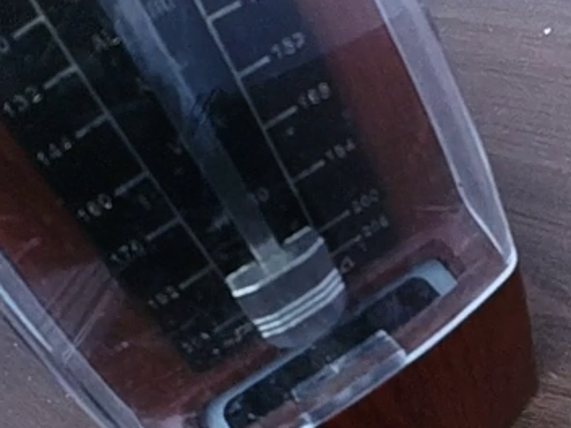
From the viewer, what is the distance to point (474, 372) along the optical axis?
0.342 ft

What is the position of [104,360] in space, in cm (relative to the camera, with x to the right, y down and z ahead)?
(-2.7, 2.2, 7.7)

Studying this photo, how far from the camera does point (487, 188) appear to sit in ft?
0.30

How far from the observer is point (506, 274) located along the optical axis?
3.75 inches

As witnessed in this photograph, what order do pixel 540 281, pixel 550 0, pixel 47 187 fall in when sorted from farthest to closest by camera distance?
pixel 550 0 > pixel 540 281 > pixel 47 187

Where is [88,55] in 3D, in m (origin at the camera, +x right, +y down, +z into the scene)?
(-0.024, -0.020, 0.064)

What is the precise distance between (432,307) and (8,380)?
18.3 cm

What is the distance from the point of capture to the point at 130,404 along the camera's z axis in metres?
0.08

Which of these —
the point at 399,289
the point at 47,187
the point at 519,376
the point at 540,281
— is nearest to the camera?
the point at 47,187

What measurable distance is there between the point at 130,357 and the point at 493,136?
0.548 feet

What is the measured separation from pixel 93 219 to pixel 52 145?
0.01m

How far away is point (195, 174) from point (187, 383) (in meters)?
0.03

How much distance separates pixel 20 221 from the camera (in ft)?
0.22

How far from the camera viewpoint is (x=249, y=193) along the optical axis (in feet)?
0.26

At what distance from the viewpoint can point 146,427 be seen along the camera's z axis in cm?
8.3

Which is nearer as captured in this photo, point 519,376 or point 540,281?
point 519,376

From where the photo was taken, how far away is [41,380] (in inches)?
7.62

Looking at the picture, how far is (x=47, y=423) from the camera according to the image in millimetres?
181

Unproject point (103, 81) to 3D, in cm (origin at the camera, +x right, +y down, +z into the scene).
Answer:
(-2.3, -1.7, 6.6)

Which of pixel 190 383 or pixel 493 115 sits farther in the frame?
pixel 493 115

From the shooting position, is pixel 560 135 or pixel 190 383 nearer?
pixel 190 383

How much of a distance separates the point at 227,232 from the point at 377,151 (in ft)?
0.08

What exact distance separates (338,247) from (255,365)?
0.02 m
